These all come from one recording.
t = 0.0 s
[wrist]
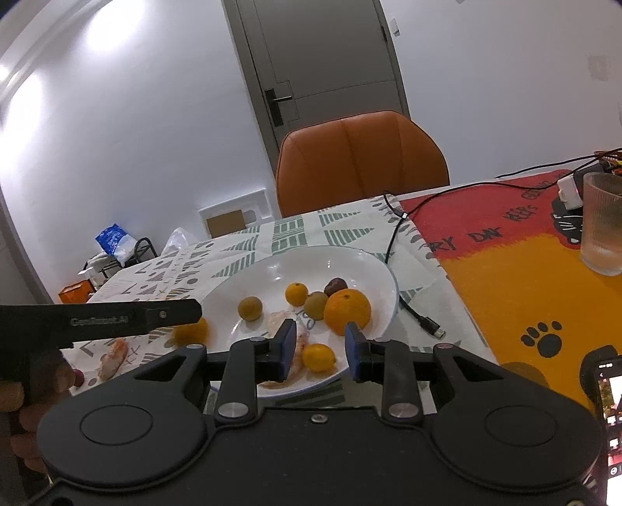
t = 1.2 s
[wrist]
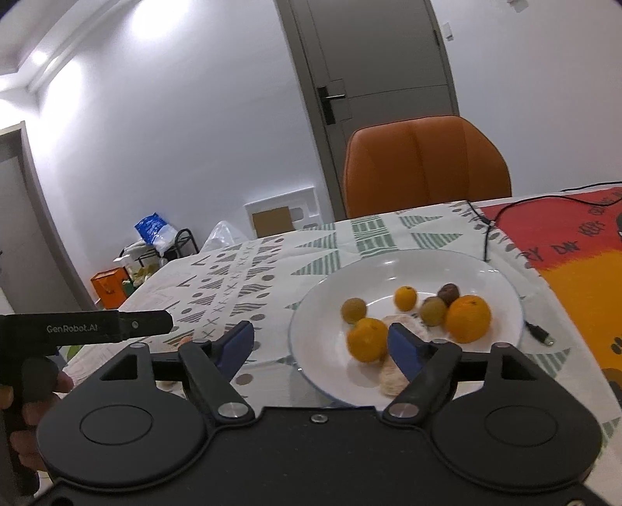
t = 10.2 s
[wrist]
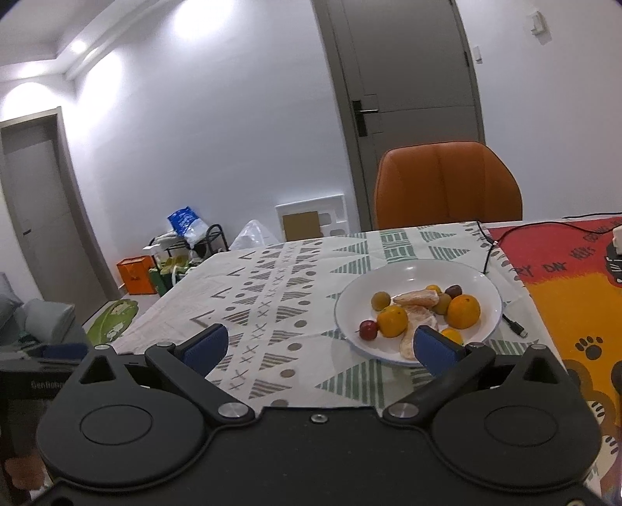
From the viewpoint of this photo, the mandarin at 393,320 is 31.8cm away.
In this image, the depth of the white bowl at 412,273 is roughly 40.6cm.
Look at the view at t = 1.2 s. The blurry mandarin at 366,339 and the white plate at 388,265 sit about 11.5cm from each other.
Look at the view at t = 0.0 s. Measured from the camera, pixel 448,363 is 7.6cm away.
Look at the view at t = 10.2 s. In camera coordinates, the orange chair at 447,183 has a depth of 82.1cm.
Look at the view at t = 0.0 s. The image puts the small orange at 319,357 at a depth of 20.0cm.
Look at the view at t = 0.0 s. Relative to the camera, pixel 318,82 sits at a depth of 144.4cm.
